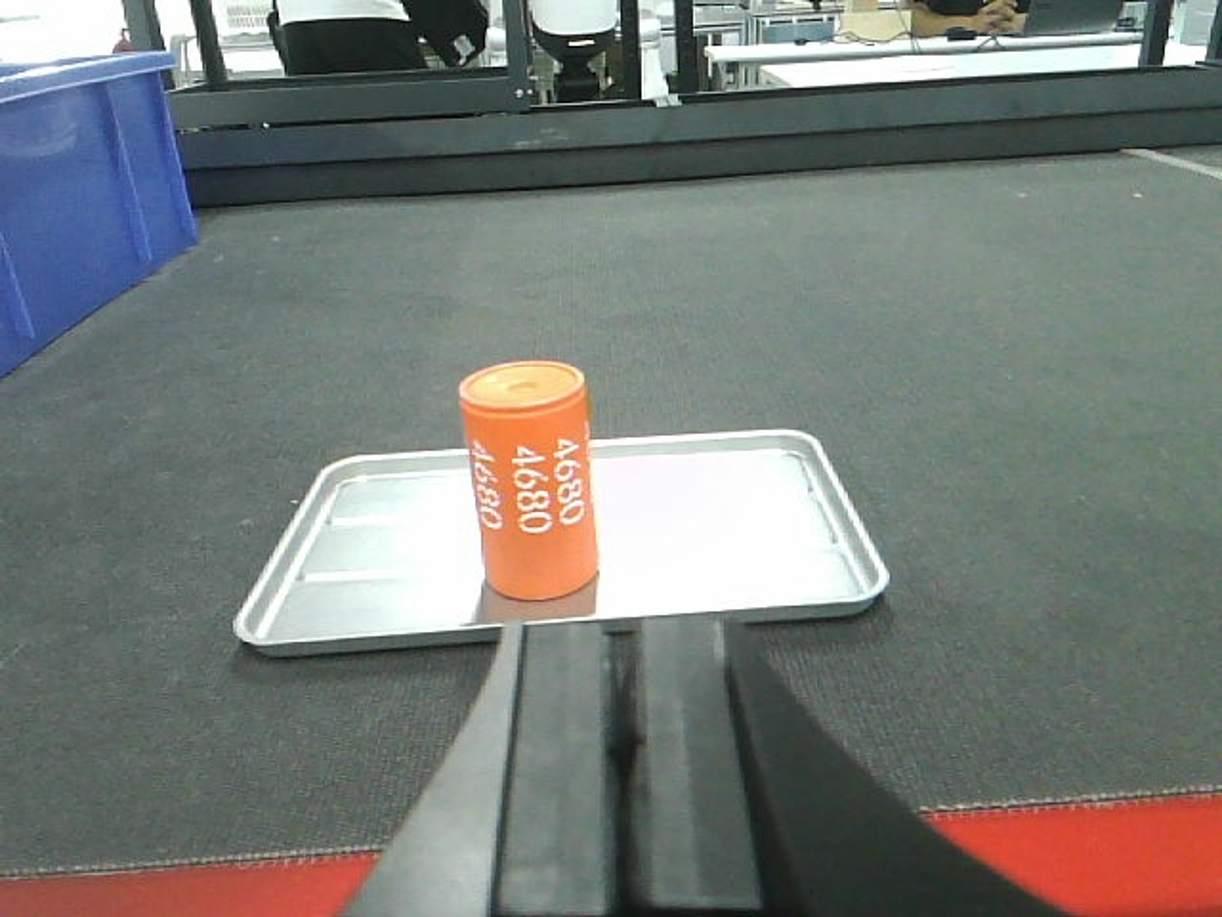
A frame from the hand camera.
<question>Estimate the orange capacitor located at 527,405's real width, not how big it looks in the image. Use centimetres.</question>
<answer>4.2</answer>
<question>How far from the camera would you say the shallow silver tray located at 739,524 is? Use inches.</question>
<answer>15.7</answer>
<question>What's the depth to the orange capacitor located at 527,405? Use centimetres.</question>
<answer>33.2</answer>
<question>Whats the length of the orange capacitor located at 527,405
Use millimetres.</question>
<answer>91</answer>
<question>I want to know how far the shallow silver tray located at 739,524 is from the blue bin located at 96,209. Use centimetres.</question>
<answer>59.2</answer>
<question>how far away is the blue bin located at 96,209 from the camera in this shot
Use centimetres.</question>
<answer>72.5</answer>
